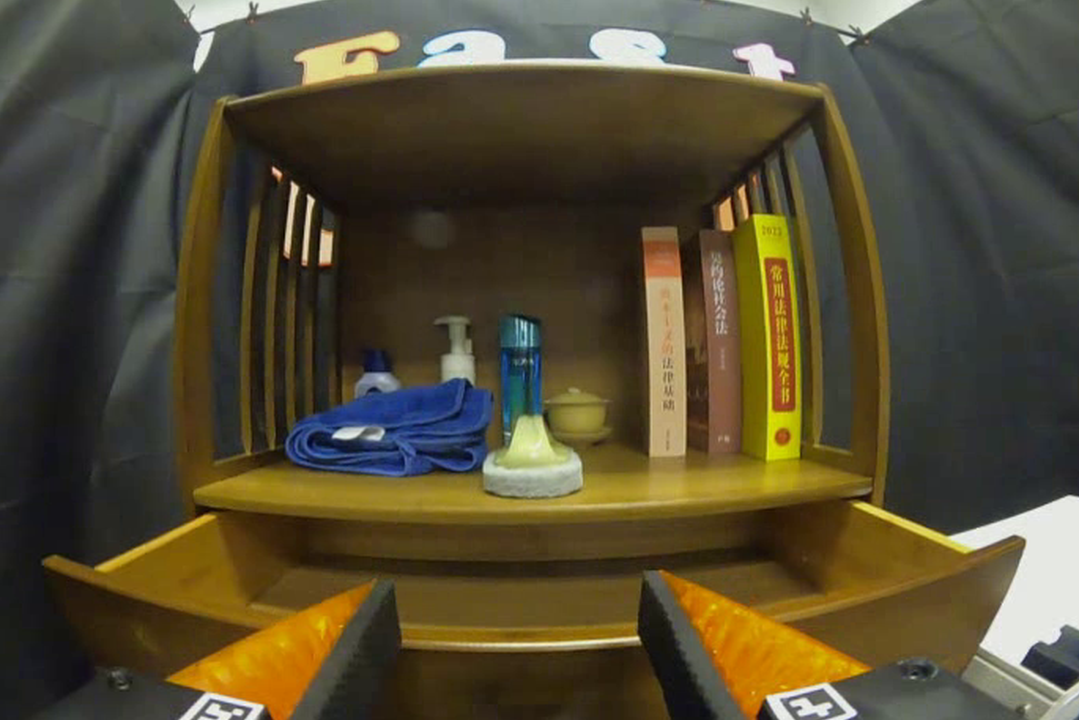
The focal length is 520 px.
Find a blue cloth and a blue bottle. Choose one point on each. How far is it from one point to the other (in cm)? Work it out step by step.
Blue cloth: at (430, 421), depth ~ 48.0 cm
Blue bottle: at (515, 330), depth ~ 64.2 cm
Offset in the image plane ~ 14.3 cm
Depth offset = 64.2 - 48.0 = 16.2 cm
Straight-line distance = sqrt(offset in the image plane**2 + depth offset**2) = sqrt(14.3**2 + 16.2**2) = 21.6 cm
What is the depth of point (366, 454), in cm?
46.1
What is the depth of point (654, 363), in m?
0.528
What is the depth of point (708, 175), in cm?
56.6
